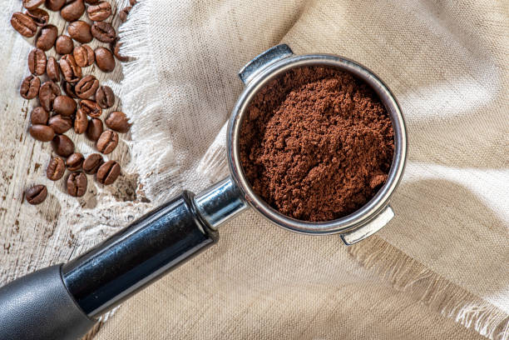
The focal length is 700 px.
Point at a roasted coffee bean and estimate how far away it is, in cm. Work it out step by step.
Pixel: (48, 94)
Edges: (45, 109), (51, 81)
Size in pixels = sqrt((51 - 45)^2 + (109 - 81)^2) = 29 px
Real size ≈ 1.3 cm
Depth = focal length * real size / size in pixels = 700 * 1.3 / 29 = 31.4 cm
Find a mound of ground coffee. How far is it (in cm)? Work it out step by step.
Pixel: (316, 143)
Edges: (306, 220), (328, 68)
Size in pixels = sqrt((328 - 306)^2 + (220 - 68)^2) = 154 px
Real size ≈ 4.9 cm
Depth = focal length * real size / size in pixels = 700 * 4.9 / 154 = 22.3 cm
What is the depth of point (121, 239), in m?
0.245
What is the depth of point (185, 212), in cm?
24.0
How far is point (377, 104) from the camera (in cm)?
22.9
